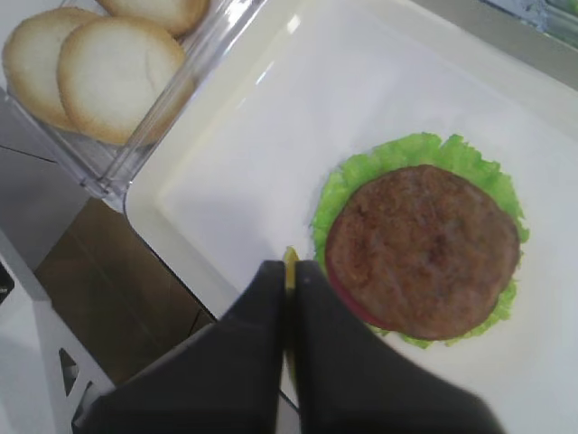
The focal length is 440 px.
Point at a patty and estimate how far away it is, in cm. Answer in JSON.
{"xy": [422, 250], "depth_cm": 22.9}
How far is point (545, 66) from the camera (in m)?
0.26
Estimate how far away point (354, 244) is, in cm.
24.1
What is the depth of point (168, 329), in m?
1.19
